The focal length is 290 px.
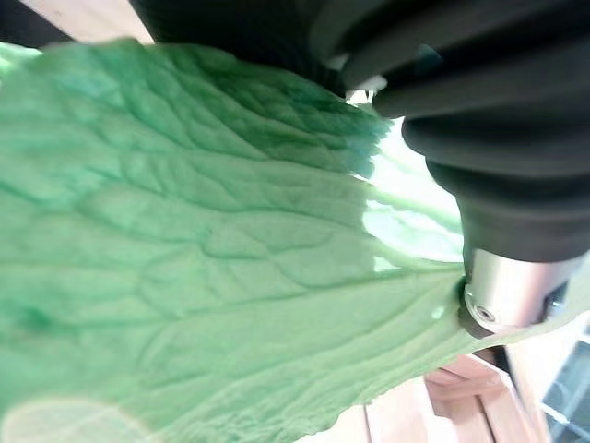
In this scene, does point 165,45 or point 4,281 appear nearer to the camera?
point 4,281

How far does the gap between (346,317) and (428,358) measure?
0.135 ft

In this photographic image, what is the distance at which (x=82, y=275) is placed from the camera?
0.063 meters

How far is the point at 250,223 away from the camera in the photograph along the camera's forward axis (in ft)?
0.257

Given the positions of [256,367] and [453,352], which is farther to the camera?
[453,352]

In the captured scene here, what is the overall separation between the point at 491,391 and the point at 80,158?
0.805 m

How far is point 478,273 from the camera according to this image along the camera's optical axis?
8.3 cm

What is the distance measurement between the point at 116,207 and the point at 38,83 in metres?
0.078

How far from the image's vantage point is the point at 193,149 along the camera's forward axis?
0.084m

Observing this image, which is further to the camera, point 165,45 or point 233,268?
point 165,45

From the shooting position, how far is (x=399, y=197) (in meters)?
0.102

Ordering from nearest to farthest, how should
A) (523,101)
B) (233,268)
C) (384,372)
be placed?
(523,101)
(233,268)
(384,372)

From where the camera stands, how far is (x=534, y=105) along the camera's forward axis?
4.7cm

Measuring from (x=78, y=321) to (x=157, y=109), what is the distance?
0.061m

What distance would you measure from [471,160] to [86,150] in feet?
0.294

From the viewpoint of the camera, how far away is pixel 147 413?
66mm

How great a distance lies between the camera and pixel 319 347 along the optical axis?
8.0 cm

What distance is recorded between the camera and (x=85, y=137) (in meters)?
0.073

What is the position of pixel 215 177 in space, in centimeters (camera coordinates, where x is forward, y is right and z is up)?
(8.2, -2.5, 1.7)

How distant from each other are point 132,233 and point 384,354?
79 mm

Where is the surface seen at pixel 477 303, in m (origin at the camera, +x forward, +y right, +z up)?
(0.089, 0.055, -0.020)

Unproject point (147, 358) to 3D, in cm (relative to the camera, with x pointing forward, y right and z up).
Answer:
(6.5, -3.5, -2.7)

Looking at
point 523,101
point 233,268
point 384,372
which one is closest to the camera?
point 523,101
